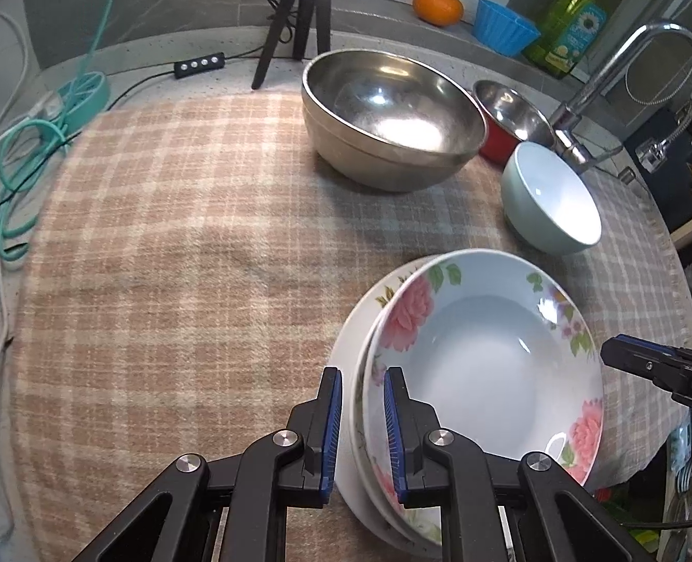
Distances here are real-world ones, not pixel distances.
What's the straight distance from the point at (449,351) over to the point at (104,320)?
226 mm or so.
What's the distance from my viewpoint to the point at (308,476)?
Maybe 67 mm.
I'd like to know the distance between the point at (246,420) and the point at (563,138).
476 mm or so.
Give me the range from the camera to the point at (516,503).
That's 57 mm.
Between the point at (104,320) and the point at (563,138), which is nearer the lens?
The point at (104,320).
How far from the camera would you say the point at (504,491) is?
About 59 mm from the camera.
